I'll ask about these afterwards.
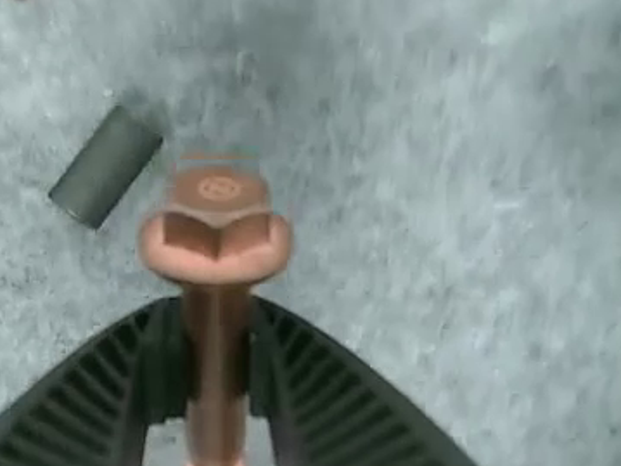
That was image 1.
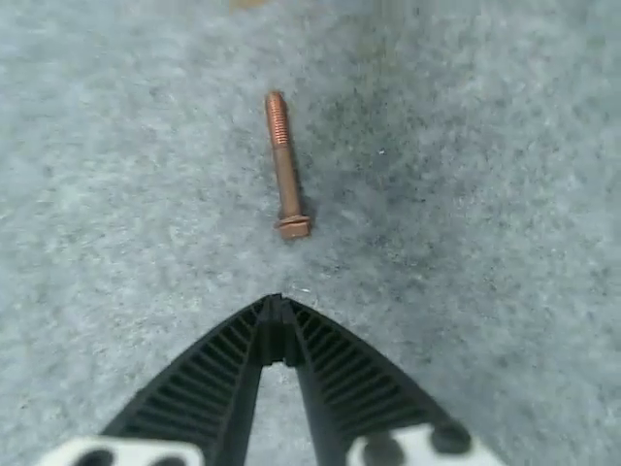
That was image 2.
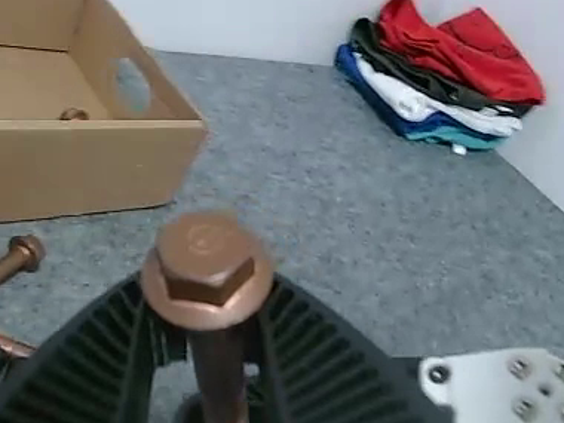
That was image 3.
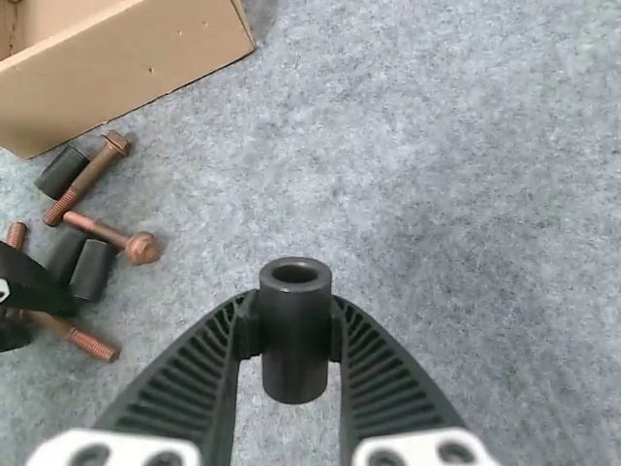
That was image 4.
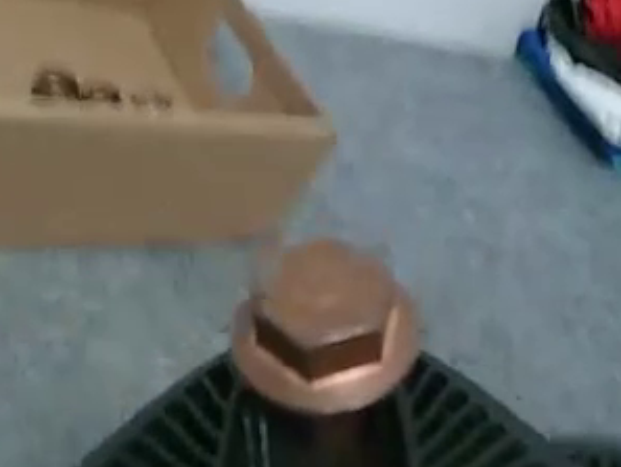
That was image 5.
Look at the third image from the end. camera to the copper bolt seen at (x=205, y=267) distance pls 104 mm or so.
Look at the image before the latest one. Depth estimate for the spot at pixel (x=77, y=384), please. Roughly 244 mm.
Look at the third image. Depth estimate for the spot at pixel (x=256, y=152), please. Approximately 540 mm.
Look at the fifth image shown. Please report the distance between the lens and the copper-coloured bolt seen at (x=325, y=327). Looks like 110 mm.
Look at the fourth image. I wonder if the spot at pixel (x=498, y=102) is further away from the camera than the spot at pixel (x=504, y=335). Yep.
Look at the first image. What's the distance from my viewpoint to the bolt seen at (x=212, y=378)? Roughly 122 mm.
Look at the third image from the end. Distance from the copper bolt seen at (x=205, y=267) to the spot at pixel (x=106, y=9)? Somewhere around 425 mm.
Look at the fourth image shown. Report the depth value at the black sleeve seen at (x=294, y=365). I'd say 118 mm.
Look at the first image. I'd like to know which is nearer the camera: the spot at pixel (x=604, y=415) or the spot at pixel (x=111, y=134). The spot at pixel (x=111, y=134) is closer to the camera.
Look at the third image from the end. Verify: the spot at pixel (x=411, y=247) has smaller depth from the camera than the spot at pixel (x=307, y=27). Yep.
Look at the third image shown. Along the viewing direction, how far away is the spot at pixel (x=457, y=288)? 521 mm from the camera.
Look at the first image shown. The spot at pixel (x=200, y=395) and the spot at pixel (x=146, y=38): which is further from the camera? Looks like the spot at pixel (x=146, y=38).
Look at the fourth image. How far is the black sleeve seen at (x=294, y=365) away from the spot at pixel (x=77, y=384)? My estimate is 186 mm.
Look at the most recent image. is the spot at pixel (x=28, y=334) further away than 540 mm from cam Nope.
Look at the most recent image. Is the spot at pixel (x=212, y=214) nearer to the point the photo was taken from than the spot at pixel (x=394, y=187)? Yep.
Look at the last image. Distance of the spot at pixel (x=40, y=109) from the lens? Roughly 319 mm from the viewpoint.
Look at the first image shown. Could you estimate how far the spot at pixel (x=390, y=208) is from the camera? 252 mm or so.
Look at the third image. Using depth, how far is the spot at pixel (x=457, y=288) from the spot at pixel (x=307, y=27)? ~325 mm
